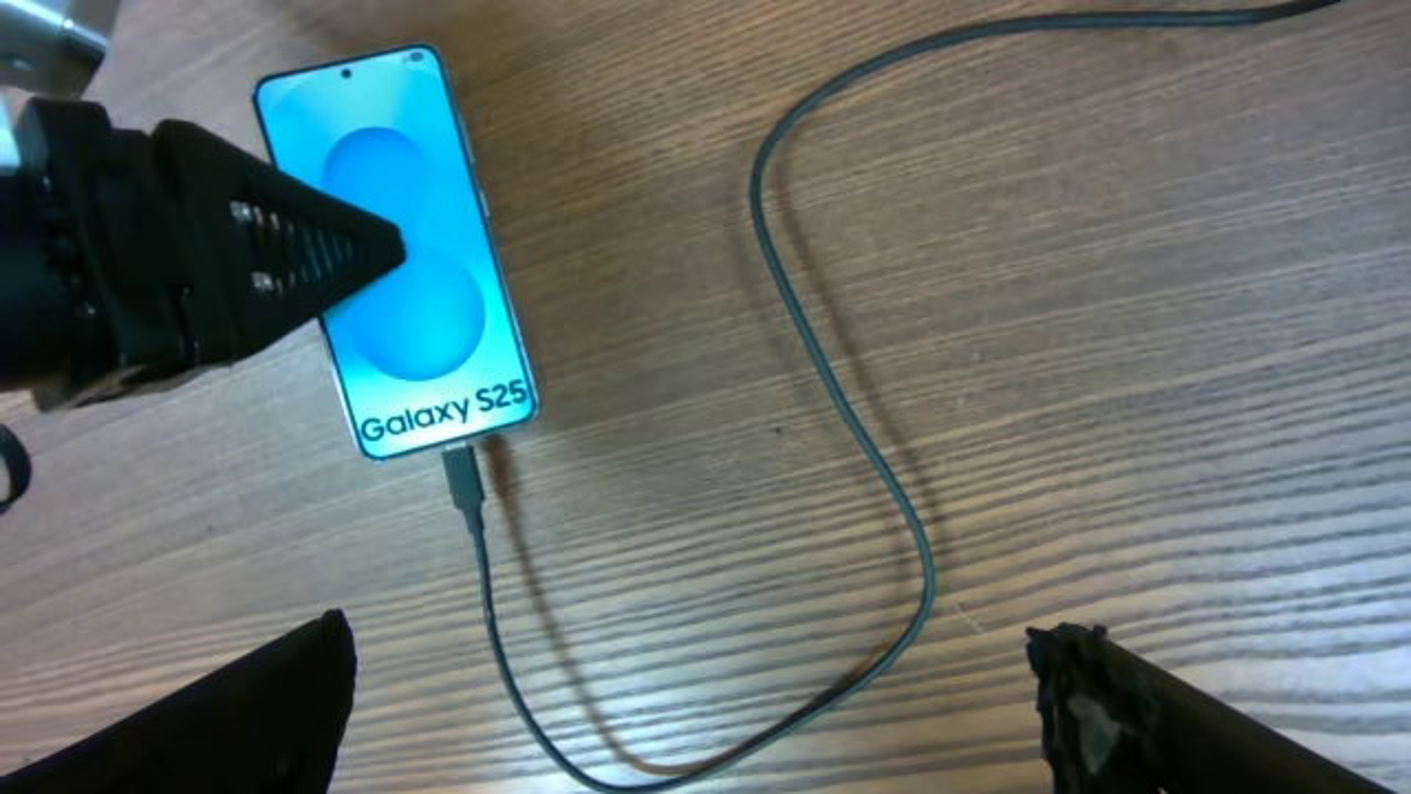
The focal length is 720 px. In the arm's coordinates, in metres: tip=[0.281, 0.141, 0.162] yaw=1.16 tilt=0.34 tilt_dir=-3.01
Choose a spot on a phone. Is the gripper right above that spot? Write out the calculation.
Phone: at (360, 120)
Going straight down, the gripper lands at: (786, 426)
Error right in the image: about -0.159 m
Error up in the image: about 0.112 m
Image right, in the arm's axes = (cos(yaw), sin(yaw)) = (cos(1.16), sin(1.16)) = (0.399, 0.917)
Image up, in the arm's axes = (-sin(yaw), cos(yaw)) = (-0.917, 0.399)
Move = error right * image right + error up * image up = -0.159 * (0.399, 0.917) + 0.112 * (-0.917, 0.399) = (-0.166, -0.101) m
Goal = tip + move = (0.281, 0.141) + (-0.166, -0.101) = (0.115, 0.040) m
Distance to move = sqrt((-0.166)^2 + (-0.101)^2) = 0.194 m
Lined up (within 0.02 m)? 0.194 >= 0.02, so no
